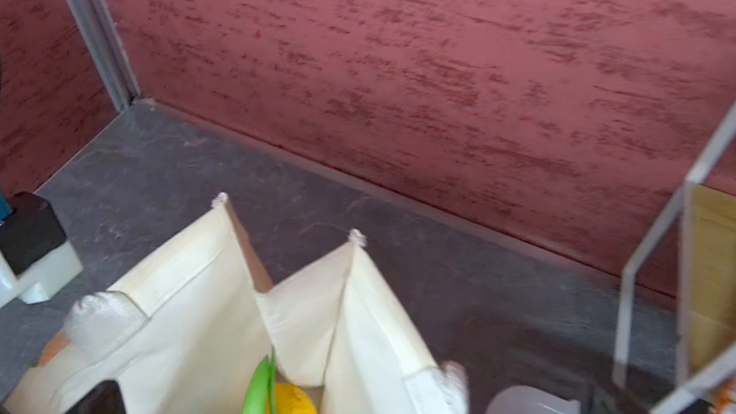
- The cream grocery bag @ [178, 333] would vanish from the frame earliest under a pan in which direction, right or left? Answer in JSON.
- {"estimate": "right"}
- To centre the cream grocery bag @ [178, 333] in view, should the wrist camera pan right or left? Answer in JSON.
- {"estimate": "left"}
